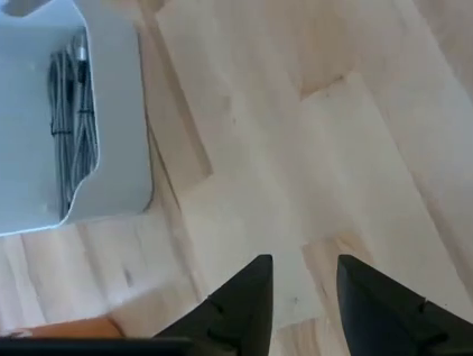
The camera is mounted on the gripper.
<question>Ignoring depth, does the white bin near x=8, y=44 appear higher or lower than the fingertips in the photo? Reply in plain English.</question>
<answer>The white bin near x=8, y=44 is higher in the photo.</answer>
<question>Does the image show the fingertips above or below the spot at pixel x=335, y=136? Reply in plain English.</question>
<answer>The fingertips appear below the spot at pixel x=335, y=136 in the image.</answer>
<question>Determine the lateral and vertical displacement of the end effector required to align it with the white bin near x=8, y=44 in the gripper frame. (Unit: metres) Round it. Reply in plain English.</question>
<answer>Translate 0.25 metres to the left and 0.08 metres up.</answer>
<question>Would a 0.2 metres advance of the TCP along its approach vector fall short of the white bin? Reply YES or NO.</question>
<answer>YES</answer>
